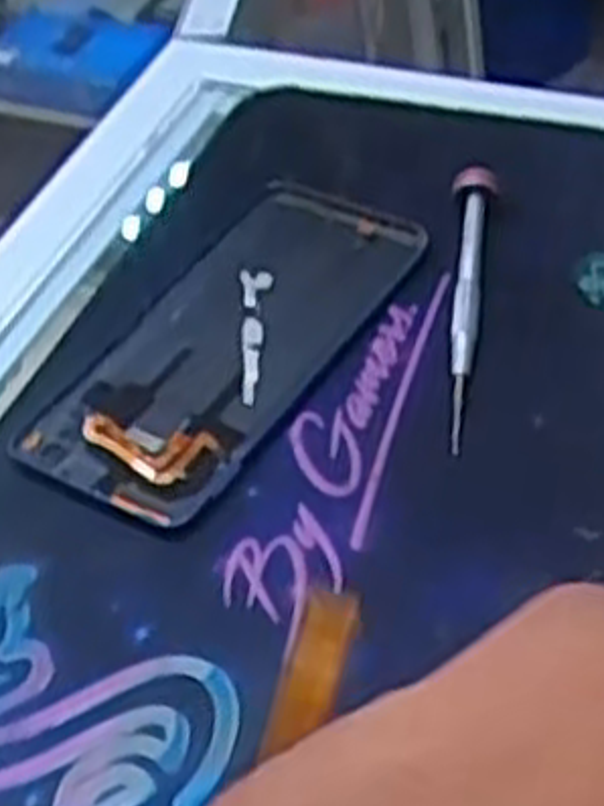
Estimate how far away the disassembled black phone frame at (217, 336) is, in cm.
48.6
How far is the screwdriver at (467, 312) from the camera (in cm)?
48.1
